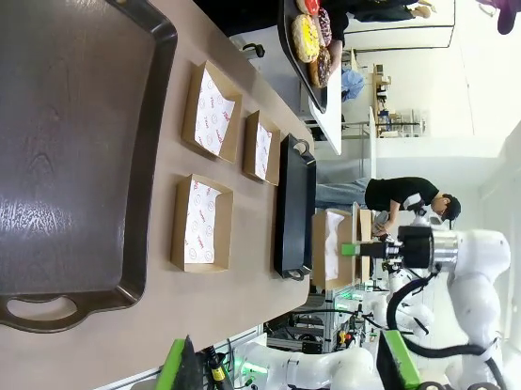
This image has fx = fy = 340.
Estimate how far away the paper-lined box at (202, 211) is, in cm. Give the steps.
Physical size: about 15.5 cm
Edges: (199, 271), (205, 177)
Size in pixels = sqrt((205 - 199)^2 + (271 - 177)^2) = 94 px
Depth = focal length * physical size / size in pixels = 340 * 15.5 / 94 = 56.1 cm
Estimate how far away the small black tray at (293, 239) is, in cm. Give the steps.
Physical size: about 41.3 cm
Edges: (292, 277), (298, 139)
Size in pixels = sqrt((298 - 292)^2 + (277 - 139)^2) = 138 px
Depth = focal length * physical size / size in pixels = 340 * 41.3 / 138 = 101.8 cm
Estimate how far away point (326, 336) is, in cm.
244.4
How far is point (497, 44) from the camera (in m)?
4.103
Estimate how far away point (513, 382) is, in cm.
268.4
